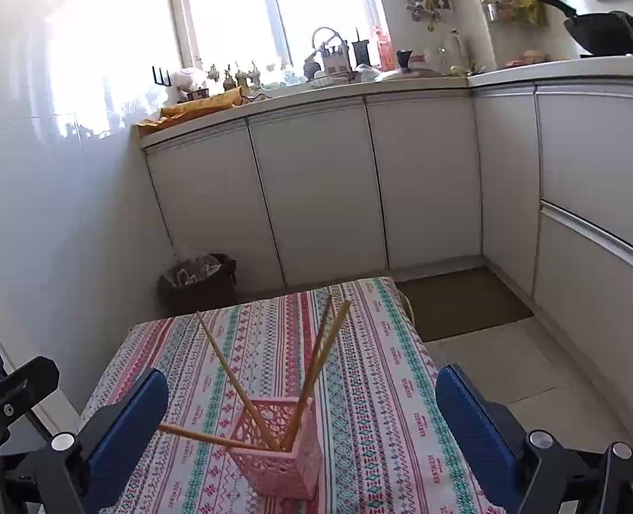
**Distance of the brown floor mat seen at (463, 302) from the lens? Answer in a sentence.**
The camera's distance to the brown floor mat seen at (463, 302) comes out to 43.8 inches.

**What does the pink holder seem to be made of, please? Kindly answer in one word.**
Plastic

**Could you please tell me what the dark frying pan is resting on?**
The kitchen countertop

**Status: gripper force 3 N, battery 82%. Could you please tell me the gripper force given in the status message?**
The gripper force is 3 N.

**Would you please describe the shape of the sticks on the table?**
Long, thin and straight

